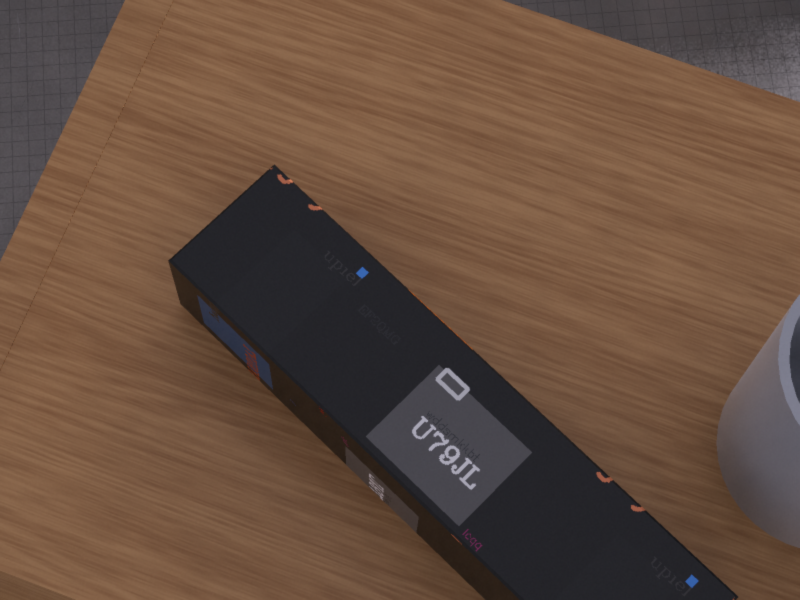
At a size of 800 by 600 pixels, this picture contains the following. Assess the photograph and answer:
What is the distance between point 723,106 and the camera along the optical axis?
606 mm

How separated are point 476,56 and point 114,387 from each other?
0.16m

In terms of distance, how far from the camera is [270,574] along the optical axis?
55.2 centimetres

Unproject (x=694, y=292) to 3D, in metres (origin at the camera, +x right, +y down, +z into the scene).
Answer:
(0.095, -0.002, 0.584)

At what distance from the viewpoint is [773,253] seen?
23.20 inches

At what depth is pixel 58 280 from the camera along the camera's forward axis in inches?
22.87

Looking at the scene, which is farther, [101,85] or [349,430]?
[101,85]

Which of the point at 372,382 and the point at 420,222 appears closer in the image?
the point at 372,382

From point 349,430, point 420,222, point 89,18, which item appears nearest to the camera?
point 349,430

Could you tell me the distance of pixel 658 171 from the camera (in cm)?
59.8

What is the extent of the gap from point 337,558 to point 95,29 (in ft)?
2.22

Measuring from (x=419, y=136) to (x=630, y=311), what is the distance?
9.1 cm

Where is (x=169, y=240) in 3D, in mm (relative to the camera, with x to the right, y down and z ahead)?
(-74, -19, 586)

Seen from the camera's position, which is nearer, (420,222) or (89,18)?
(420,222)

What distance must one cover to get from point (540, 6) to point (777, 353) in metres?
0.71

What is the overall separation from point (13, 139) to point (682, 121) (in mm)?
625

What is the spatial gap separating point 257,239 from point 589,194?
0.387ft

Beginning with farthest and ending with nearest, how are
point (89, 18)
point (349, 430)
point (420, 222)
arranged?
point (89, 18)
point (420, 222)
point (349, 430)

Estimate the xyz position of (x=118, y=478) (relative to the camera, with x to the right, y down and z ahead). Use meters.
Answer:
(-0.087, 0.055, 0.560)

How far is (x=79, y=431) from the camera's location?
0.56m

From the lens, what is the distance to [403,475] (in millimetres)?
520

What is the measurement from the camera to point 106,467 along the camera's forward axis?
0.56 meters

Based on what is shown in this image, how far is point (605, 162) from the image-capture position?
59.9cm
